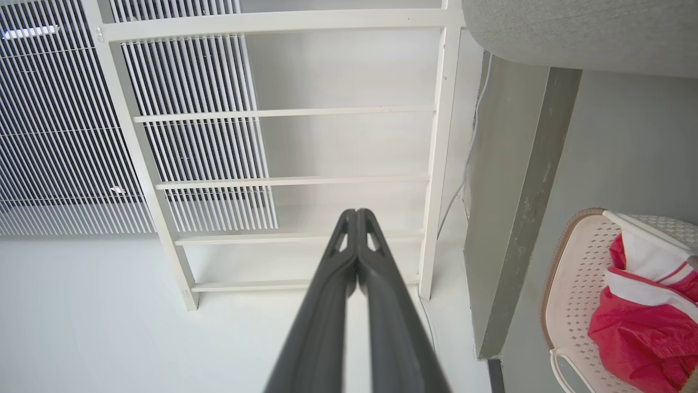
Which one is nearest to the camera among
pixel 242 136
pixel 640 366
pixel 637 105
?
pixel 640 366

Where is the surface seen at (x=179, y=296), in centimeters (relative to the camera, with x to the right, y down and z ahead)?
(-66.9, 39.8, 102.0)

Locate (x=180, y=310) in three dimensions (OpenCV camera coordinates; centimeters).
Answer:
(-64.9, 44.6, 99.7)

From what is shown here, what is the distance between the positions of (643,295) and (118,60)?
3.939 feet

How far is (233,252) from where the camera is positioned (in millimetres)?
1038

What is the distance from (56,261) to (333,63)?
142.3 centimetres

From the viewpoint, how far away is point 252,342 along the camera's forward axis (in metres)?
0.953

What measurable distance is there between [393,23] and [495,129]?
1.348ft

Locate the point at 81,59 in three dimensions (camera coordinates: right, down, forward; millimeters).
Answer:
(-853, -428, 790)

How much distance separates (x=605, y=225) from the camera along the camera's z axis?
0.417 meters

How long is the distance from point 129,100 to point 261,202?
46.8 centimetres

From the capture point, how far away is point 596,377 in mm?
413

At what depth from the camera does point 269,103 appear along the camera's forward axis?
952 millimetres

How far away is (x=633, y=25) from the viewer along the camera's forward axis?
6.17 inches

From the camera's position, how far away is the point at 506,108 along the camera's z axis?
70.9 cm

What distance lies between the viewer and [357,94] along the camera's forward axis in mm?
945

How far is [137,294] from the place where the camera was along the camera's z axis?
40.20 inches

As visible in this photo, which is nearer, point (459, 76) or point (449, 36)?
point (449, 36)

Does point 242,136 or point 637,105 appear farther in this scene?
point 242,136

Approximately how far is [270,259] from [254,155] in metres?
0.425

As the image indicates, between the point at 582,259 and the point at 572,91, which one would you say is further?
the point at 572,91

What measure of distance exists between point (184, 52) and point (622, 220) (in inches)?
39.09

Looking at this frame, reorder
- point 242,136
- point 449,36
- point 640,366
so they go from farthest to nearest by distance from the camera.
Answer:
point 242,136 → point 449,36 → point 640,366
